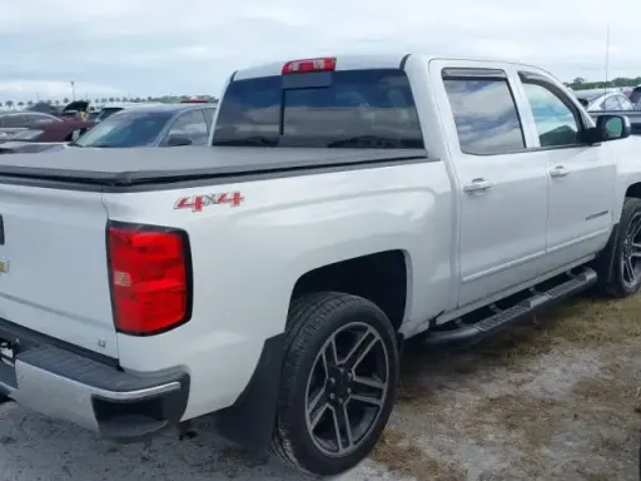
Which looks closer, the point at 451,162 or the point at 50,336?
the point at 50,336

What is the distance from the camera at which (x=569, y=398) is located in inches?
170

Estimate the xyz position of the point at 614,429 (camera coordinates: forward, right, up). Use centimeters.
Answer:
(396, 149, -96)

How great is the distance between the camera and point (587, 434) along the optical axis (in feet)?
12.8

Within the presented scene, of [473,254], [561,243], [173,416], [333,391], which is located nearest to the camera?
[173,416]

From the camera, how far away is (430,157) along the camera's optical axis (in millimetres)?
3859

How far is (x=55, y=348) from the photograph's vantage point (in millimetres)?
2882

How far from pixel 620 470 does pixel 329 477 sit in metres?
1.32

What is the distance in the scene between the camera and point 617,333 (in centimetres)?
536

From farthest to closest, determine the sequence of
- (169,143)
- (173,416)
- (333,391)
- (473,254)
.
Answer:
(169,143) → (473,254) → (333,391) → (173,416)

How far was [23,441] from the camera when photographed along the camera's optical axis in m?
3.81

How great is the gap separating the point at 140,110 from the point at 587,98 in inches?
376

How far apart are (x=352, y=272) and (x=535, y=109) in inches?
74.8

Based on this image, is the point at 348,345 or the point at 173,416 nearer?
the point at 173,416

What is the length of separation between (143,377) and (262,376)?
1.79 feet

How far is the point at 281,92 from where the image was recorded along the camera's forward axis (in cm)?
461

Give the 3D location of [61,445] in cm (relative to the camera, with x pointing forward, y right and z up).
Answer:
(378, -132, -105)

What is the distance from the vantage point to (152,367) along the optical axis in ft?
8.63

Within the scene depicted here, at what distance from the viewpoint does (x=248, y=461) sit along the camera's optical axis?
3642 mm

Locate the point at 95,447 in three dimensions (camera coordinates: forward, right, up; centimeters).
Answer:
(375, -114, -105)

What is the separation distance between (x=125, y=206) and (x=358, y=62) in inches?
82.5

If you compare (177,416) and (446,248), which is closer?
(177,416)

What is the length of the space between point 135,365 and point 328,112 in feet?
7.22
